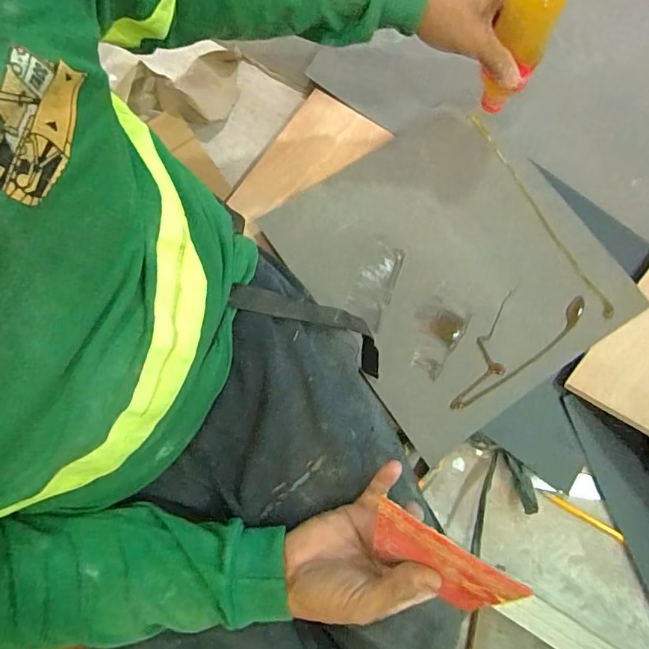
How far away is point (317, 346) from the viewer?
46.9 cm

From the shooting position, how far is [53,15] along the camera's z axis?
21.2cm

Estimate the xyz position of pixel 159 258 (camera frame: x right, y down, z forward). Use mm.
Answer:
(-114, -46, 331)

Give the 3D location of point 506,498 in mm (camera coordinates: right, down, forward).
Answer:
(225, 215, 592)

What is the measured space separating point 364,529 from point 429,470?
0.172m

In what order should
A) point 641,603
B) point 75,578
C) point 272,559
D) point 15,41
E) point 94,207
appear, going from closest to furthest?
point 15,41 < point 94,207 < point 75,578 < point 272,559 < point 641,603

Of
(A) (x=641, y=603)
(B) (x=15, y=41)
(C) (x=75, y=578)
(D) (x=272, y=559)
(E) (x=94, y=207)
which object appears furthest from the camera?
(A) (x=641, y=603)

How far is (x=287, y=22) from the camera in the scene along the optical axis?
17.91 inches

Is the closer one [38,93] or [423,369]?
[38,93]

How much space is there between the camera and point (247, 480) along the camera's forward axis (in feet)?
1.437

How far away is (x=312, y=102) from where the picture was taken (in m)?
0.690

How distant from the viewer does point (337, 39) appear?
486mm

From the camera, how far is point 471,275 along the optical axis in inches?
24.59

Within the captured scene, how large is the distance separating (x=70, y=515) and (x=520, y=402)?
1.648ft

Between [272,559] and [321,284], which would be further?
[321,284]

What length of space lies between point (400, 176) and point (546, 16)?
0.800 ft

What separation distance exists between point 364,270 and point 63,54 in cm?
44.1

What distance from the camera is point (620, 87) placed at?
2.367 ft

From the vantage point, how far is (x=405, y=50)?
71.4 cm

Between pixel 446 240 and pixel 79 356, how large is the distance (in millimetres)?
478

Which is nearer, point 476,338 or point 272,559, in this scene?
point 272,559

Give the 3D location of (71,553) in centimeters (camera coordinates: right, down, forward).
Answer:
(-19.6, 17.7, 37.4)

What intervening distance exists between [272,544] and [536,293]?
445 millimetres
